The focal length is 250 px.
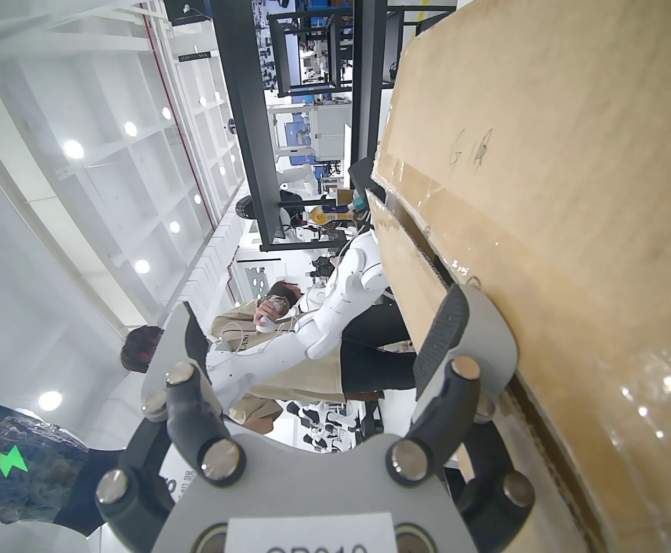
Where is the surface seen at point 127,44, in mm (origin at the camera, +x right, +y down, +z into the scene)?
(-3256, -3595, 3603)

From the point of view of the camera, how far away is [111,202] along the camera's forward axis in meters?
3.546

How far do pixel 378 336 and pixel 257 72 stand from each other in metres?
0.906

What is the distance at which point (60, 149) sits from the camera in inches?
109.70

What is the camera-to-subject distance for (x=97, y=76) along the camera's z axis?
3.205 m

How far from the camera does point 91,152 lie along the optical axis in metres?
3.210

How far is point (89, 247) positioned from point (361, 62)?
378.3cm

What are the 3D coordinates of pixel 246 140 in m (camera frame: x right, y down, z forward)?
(-0.212, -0.319, 0.613)

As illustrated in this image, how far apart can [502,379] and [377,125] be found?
64.7 centimetres

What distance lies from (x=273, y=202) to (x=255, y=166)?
21.7cm

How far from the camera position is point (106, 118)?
11.201 ft

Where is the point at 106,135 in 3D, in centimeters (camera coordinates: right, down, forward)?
(-328.4, -195.4, 343.4)

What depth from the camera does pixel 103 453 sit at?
0.414 meters

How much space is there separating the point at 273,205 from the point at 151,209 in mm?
4592

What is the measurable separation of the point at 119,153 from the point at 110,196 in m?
0.728

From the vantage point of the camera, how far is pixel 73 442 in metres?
0.372

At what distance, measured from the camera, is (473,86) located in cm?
11.6

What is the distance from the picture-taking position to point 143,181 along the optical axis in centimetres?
410.2
